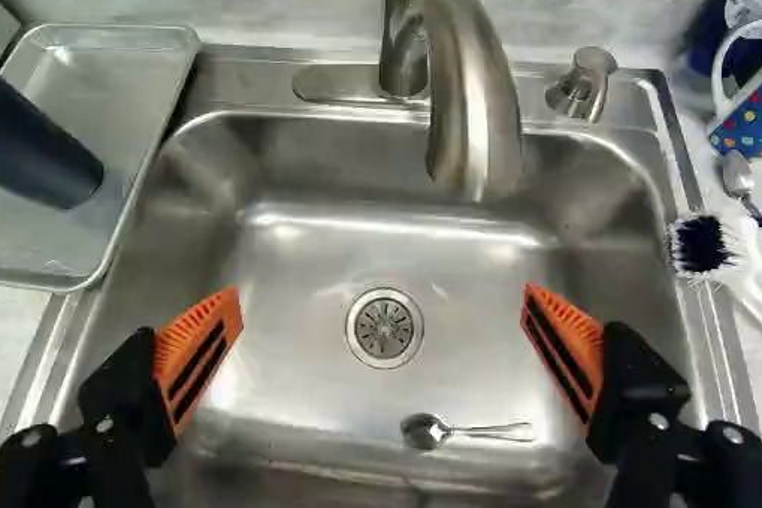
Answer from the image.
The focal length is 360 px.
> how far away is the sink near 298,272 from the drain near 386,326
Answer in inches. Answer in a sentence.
The straight-line distance between the drain near 386,326 and the sink near 298,272 is 6.2 in.
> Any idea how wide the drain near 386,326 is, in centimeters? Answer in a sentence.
The real width of the drain near 386,326 is roughly 11.4 cm.
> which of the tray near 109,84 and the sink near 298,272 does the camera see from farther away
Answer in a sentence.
As for the tray near 109,84 and the sink near 298,272, the farther away is the sink.
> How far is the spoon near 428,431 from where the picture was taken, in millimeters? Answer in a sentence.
From the viewpoint of this photo, the spoon near 428,431 is 467 mm away.
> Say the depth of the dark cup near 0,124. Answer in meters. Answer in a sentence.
From where the picture was taken, the dark cup near 0,124 is about 0.274 m away.
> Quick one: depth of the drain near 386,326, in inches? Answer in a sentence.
The estimated depth of the drain near 386,326 from the camera is 20.9 in.
